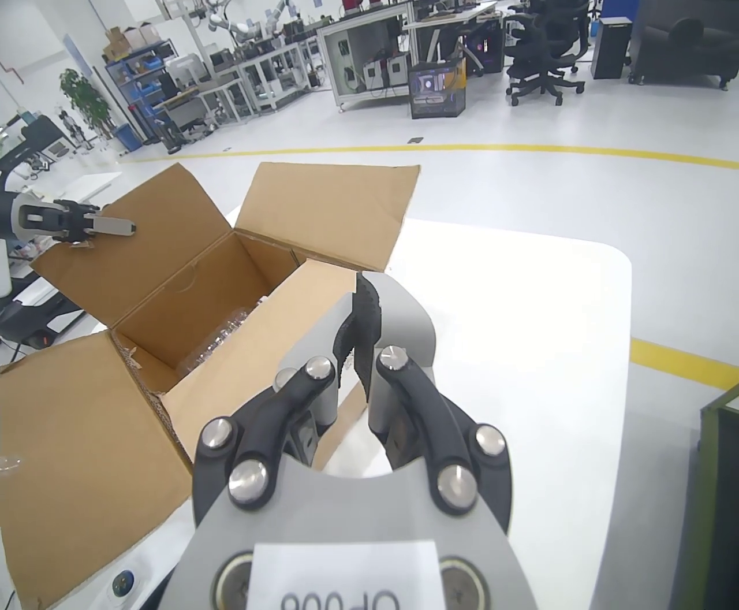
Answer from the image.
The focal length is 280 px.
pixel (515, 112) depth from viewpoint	2.271 m
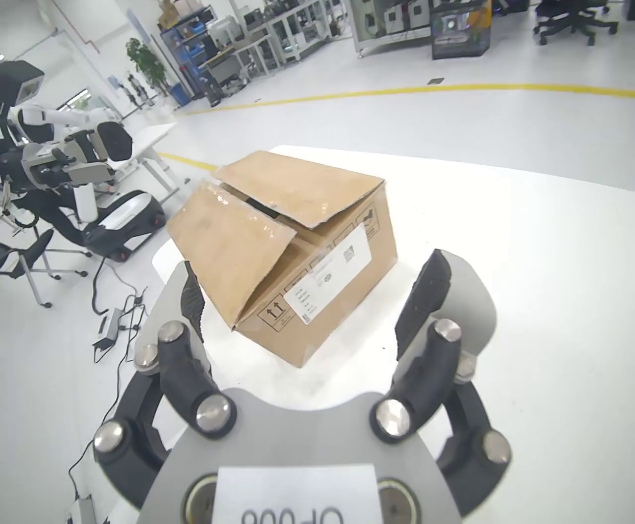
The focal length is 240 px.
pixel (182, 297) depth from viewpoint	0.092 m
